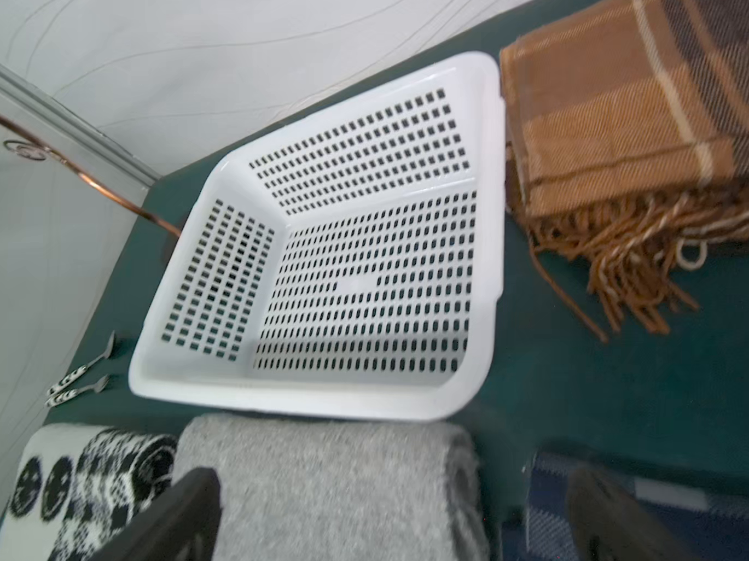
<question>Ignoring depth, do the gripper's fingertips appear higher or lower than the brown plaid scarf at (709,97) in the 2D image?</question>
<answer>Lower.</answer>
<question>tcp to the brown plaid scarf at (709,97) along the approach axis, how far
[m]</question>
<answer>0.223 metres.</answer>
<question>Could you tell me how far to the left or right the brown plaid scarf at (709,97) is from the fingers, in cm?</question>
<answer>23.0 centimetres to the right.</answer>
